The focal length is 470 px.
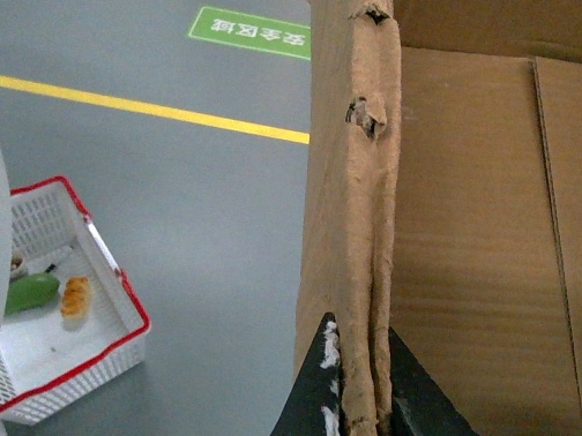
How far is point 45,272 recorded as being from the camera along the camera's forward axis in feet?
3.850

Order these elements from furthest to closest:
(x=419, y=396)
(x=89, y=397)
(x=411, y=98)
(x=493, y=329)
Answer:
(x=89, y=397) → (x=411, y=98) → (x=493, y=329) → (x=419, y=396)

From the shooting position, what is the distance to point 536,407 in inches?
9.73

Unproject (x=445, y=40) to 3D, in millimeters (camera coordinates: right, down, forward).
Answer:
(107, -124, 321)

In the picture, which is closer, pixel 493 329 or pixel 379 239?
pixel 379 239

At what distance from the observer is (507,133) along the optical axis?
1.018 feet

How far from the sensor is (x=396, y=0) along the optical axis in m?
0.291

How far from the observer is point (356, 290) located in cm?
7.7

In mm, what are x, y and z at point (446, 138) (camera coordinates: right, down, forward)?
(103, -53, 307)

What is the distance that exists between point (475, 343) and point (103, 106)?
1.563 metres

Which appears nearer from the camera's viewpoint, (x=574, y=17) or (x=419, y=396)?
(x=419, y=396)

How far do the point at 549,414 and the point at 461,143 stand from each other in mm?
171

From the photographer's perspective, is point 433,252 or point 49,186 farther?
point 49,186

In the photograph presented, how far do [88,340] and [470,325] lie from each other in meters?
1.036

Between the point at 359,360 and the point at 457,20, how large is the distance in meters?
0.293

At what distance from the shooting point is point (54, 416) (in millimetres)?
1001

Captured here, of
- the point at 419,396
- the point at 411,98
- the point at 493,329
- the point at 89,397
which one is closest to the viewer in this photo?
the point at 419,396

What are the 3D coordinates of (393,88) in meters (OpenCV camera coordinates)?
(0.019, -0.025, 0.088)

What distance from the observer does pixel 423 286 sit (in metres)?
0.270

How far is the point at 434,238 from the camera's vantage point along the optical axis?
28.2 centimetres

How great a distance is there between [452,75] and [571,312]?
17.4 cm

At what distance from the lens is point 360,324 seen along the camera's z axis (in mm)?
76

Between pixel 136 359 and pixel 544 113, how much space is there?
98.5 centimetres
